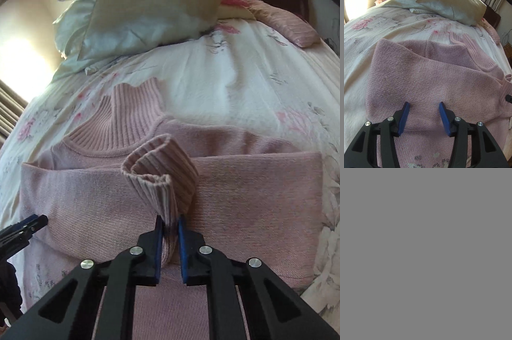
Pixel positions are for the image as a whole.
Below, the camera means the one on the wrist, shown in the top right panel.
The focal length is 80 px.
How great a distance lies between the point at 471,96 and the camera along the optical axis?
14.3 centimetres

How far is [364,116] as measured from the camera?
0.314 feet

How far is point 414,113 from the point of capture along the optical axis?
0.115 m

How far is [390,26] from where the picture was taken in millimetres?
203

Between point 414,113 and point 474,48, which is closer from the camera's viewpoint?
point 414,113

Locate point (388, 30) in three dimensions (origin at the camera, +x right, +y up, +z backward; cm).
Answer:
(-12.2, 16.8, -18.4)

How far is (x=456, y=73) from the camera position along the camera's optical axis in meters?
0.149

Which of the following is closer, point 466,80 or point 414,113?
point 414,113

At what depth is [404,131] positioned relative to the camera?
0.104 m

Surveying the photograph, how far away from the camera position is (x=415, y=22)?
203 mm

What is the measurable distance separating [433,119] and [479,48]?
0.294m

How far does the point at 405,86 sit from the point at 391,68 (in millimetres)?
38

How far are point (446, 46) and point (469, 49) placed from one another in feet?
0.366

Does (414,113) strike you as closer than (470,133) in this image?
No

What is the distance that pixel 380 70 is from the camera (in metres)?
0.108

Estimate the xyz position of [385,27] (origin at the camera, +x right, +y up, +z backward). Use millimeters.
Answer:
(-144, 200, -194)

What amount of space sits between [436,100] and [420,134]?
0.063 metres
